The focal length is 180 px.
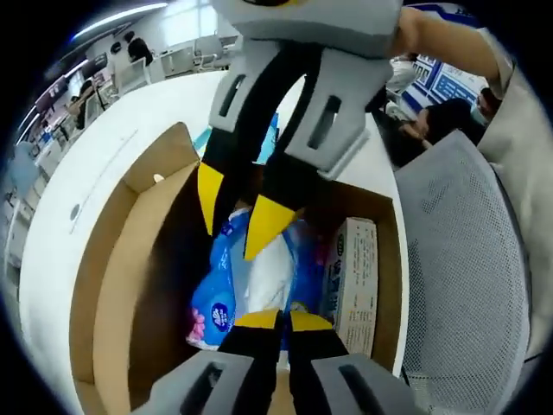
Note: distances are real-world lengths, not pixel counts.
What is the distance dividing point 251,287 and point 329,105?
120 mm

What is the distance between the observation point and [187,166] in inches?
5.12

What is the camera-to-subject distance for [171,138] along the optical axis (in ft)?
0.39

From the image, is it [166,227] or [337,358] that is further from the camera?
[166,227]

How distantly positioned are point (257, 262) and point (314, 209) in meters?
0.06

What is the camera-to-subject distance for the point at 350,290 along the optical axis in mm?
112

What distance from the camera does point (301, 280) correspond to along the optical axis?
0.422 feet

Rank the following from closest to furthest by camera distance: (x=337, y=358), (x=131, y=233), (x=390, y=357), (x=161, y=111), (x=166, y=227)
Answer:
1. (x=337, y=358)
2. (x=390, y=357)
3. (x=166, y=227)
4. (x=131, y=233)
5. (x=161, y=111)

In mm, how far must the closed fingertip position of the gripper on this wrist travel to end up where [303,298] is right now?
16

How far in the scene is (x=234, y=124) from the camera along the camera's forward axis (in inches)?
3.15

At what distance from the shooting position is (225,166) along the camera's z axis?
0.292 ft

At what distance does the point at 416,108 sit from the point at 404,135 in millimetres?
1627

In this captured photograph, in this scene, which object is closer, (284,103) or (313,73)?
(313,73)

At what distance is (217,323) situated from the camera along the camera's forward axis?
10.8cm

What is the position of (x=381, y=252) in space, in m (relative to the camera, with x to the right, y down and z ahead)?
(0.073, 0.021, 0.124)

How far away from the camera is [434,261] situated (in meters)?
0.19

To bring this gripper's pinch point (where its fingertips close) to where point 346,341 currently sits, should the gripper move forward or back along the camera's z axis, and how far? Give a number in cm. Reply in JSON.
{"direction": "back", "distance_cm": 2.9}

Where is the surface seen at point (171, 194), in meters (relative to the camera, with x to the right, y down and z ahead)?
(-0.082, -0.022, 0.111)

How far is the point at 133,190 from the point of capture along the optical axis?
0.18 m

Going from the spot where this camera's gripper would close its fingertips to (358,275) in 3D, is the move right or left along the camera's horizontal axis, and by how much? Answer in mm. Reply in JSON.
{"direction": "right", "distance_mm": 54}

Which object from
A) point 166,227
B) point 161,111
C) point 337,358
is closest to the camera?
point 337,358

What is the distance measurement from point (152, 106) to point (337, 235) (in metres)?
0.61

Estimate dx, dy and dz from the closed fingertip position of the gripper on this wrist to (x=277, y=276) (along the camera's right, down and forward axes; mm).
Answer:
(-3, -14, 3)

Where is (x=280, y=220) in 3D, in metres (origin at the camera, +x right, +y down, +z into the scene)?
(-0.002, -0.003, 0.088)

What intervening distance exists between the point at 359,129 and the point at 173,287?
14.5cm

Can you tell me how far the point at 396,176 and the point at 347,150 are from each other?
270 mm

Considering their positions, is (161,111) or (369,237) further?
(161,111)
